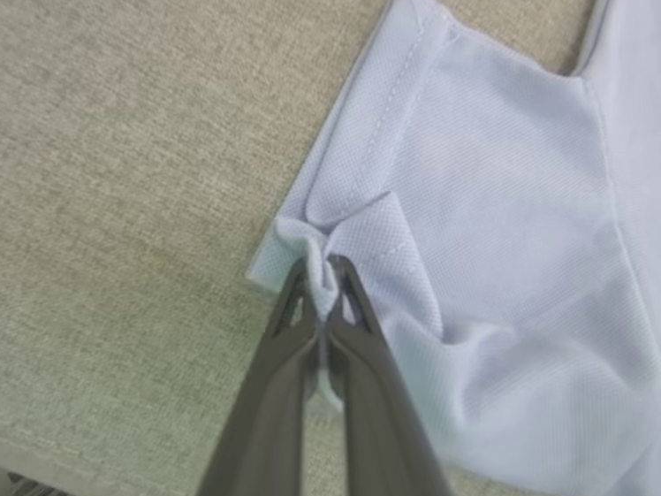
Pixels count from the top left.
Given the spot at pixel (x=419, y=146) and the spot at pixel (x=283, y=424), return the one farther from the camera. spot at pixel (x=419, y=146)
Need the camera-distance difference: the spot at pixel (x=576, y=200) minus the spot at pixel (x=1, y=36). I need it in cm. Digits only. 4.4
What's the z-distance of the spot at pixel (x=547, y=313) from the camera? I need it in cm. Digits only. 14.2
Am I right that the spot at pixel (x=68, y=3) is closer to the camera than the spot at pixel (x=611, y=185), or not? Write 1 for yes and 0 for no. 1
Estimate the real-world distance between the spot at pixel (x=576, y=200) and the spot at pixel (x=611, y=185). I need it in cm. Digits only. 1.5
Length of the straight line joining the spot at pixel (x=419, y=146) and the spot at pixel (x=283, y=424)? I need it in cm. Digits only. 9.1
